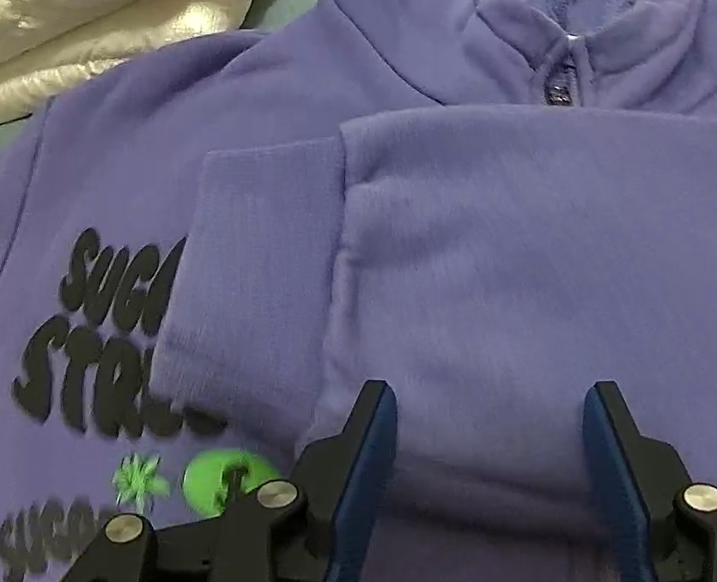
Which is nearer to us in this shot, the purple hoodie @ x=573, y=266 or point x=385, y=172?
the purple hoodie @ x=573, y=266
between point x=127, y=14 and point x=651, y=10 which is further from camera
point x=127, y=14
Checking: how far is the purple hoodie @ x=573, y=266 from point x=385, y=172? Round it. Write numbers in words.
six centimetres
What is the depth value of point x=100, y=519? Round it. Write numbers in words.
thirteen centimetres
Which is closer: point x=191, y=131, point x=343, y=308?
point x=343, y=308
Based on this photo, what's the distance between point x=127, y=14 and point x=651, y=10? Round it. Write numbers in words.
twenty-four centimetres
